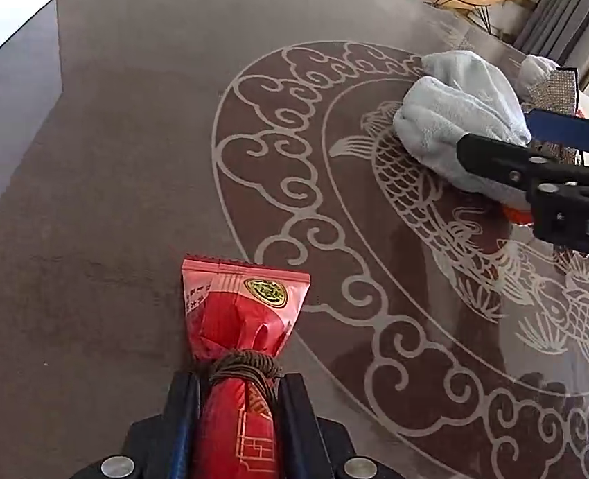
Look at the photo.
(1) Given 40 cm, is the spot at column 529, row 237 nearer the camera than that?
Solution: Yes
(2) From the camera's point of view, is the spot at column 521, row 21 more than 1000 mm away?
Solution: Yes
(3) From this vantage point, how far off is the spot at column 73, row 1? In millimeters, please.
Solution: Its depth is about 239 mm.
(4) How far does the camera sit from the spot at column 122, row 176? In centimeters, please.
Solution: The camera is 15.8 cm from the spot at column 122, row 176.
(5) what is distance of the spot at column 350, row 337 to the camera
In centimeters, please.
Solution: Approximately 14.7 cm.
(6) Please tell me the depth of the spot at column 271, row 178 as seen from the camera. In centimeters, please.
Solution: Close to 18.0 cm.
